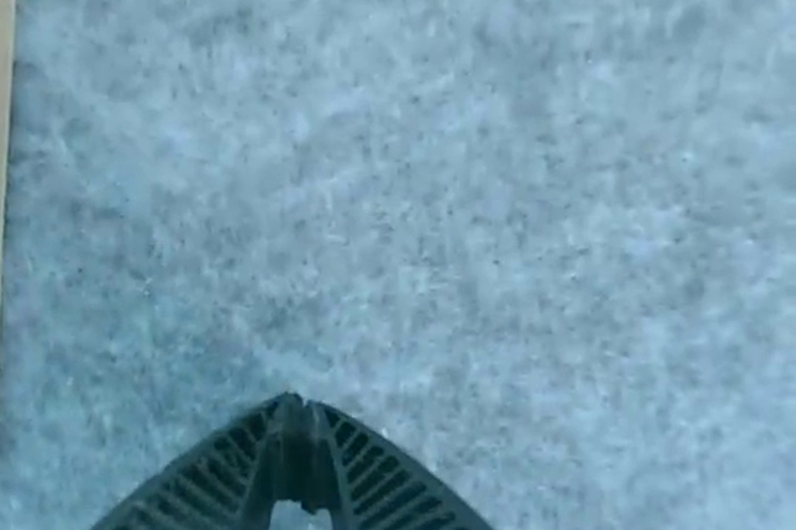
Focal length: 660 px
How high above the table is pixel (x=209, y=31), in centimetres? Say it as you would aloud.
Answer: Zero centimetres
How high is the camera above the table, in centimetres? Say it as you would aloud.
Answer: Fourteen centimetres
